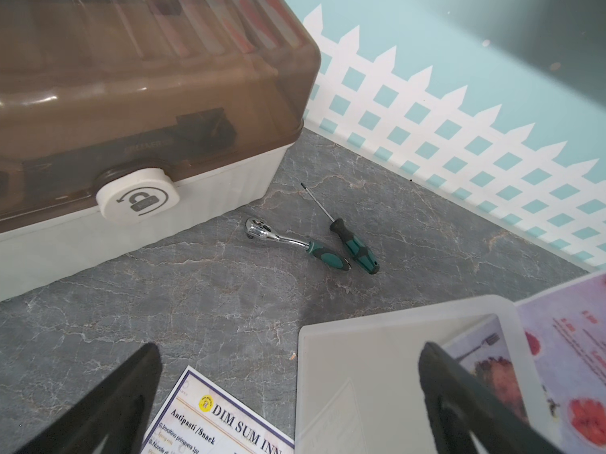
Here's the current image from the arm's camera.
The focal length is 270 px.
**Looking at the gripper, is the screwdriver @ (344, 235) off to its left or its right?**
right

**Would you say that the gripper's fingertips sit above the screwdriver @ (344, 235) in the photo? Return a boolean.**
false

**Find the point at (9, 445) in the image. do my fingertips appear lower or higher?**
higher

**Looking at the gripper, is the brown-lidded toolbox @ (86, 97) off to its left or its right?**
left

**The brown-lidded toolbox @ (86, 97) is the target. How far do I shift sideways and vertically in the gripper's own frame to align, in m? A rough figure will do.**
0.10 meters to the left / 0.07 meters up

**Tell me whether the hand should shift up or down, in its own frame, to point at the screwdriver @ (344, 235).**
down

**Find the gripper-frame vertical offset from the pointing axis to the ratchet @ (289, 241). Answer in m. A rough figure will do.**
0.11 meters down

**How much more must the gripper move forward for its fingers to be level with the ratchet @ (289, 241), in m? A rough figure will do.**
around 0.24 meters

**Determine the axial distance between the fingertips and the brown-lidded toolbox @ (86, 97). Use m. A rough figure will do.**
around 0.08 meters

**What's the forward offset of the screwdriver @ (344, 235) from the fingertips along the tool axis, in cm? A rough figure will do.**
around 26 centimeters

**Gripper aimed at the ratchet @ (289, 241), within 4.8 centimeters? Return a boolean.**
false

